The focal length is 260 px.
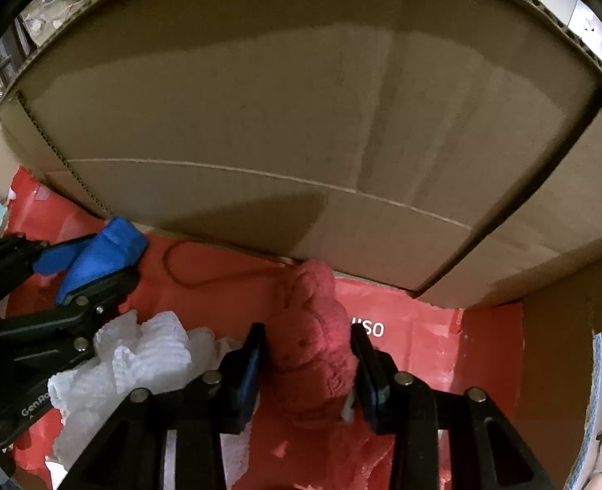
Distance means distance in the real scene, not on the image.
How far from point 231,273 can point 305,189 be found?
79mm

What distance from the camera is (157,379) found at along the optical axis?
2.81 inches

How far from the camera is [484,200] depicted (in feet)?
0.197

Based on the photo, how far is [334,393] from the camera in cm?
7.9

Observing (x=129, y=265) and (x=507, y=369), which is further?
(x=129, y=265)

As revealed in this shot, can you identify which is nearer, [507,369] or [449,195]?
[449,195]

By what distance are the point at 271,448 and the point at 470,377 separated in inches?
4.75

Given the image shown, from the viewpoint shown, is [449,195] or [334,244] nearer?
[449,195]

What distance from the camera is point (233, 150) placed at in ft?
0.244

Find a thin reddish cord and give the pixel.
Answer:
(204, 284)

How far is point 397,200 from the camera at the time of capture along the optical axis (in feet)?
0.244

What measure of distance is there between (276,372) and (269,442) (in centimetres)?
5.3

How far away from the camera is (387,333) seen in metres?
0.127

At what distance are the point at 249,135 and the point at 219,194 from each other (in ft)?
0.125

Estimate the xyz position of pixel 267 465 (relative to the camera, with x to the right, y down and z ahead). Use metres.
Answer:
(-0.018, 0.114, 0.095)

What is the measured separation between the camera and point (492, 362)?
105mm

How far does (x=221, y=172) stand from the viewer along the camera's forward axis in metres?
0.086

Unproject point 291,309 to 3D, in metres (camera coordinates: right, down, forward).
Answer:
(-0.004, 0.027, 0.103)
